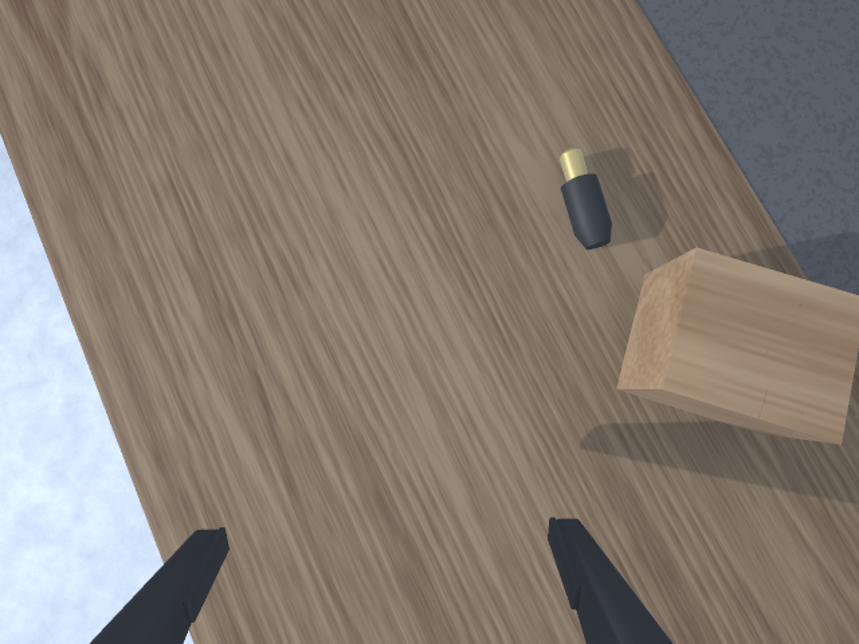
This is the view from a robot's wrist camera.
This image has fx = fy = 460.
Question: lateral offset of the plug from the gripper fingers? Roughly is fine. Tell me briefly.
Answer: Approximately 7 cm to the right.

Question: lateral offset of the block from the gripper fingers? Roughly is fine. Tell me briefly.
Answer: Approximately 12 cm to the right.

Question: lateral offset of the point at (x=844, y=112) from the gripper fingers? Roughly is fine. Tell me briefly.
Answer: Approximately 20 cm to the right.

